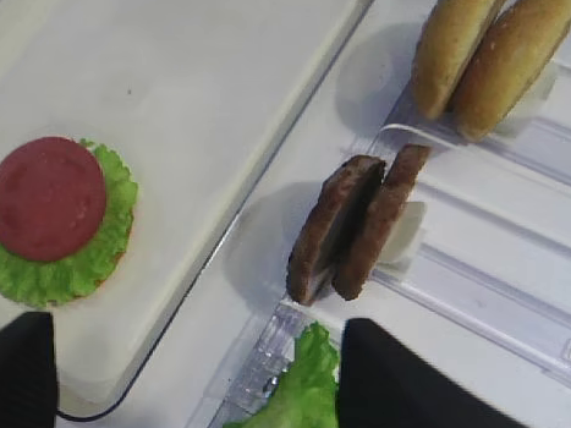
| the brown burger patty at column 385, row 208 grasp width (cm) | 1.4 |
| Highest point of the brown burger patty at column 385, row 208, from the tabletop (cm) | 10.2 |
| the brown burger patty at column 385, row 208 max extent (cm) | 8.4 |
